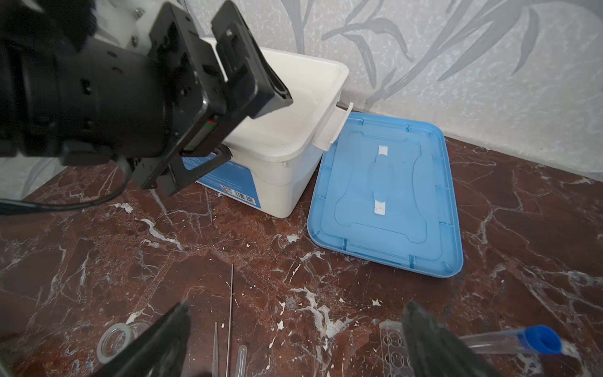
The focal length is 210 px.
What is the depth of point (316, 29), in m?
0.511
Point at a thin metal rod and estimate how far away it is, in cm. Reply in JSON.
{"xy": [231, 316], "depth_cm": 31.0}
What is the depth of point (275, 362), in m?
0.280
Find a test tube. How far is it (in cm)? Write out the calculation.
Position in the image: (537, 339)
Edges: (510, 330), (510, 353)
Size in pixels = 353 − 330 = 23 px
Actual size ≈ 1.7 cm
Distance from the camera = focal length × actual size ÷ size in pixels = 210 × 1.7 ÷ 23 = 15.5 cm
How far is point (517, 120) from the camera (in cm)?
44.2
